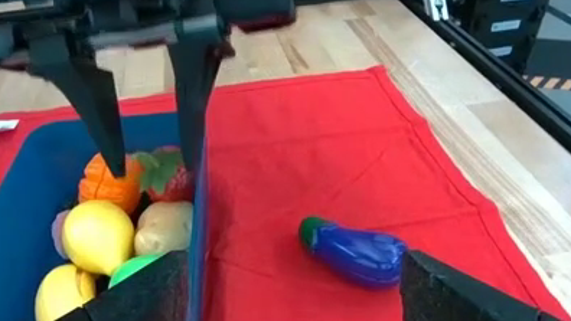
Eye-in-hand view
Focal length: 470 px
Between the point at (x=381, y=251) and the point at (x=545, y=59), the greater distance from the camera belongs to the point at (x=545, y=59).
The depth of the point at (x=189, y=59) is 26.4 centimetres.
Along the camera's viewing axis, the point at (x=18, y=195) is 28.7 centimetres out.
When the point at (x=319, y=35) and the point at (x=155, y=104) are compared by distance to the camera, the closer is the point at (x=155, y=104).
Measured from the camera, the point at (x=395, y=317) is 26.7 centimetres away.
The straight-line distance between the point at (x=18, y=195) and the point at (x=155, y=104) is 20.6 centimetres.
